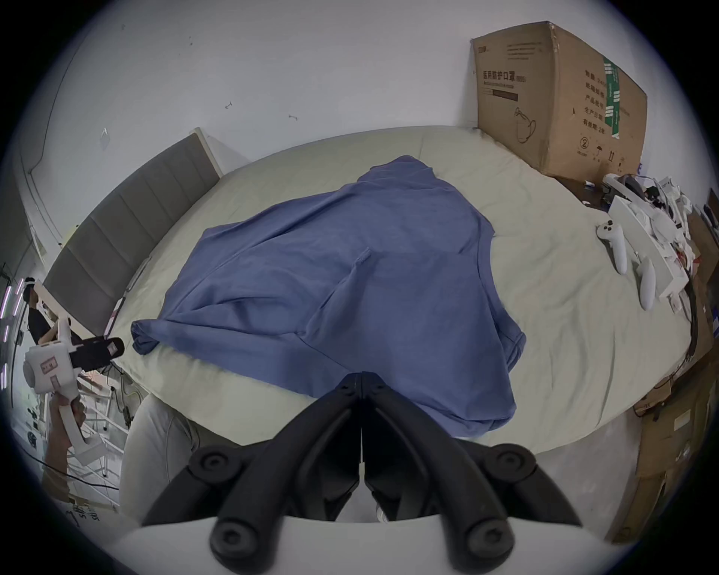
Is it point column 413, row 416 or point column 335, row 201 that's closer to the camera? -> Point column 413, row 416 is closest.
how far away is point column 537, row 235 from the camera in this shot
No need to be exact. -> Its depth is about 24 centimetres.
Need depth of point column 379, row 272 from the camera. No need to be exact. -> Approximately 23 centimetres.
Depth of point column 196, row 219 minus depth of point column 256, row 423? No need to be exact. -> Roughly 38 centimetres farther from the camera.
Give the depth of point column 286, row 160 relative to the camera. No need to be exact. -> It's roughly 67 centimetres from the lens.
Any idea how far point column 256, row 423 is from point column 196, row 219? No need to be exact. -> 69 centimetres or so.
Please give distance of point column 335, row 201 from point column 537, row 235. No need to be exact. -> Around 34 centimetres, point to point.
